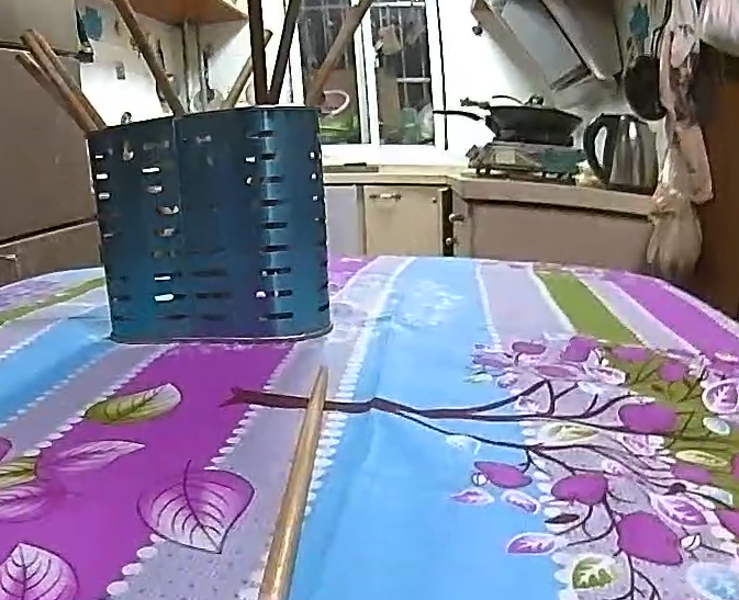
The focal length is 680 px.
the utensil holder near [212, 236] or the spot at pixel [685, 281] farther away - the spot at pixel [685, 281]
the spot at pixel [707, 484] or the spot at pixel [210, 404] farther away - the spot at pixel [210, 404]
the spot at pixel [438, 520] or the spot at pixel [146, 223] farther away - the spot at pixel [146, 223]
distance camera to the spot at pixel [398, 24] - 342.7 centimeters
lens-to-spot at pixel [354, 125] distance - 355.1 centimeters
dist the utensil holder near [212, 236] to the spot at pixel [210, 404] - 13.5 centimeters
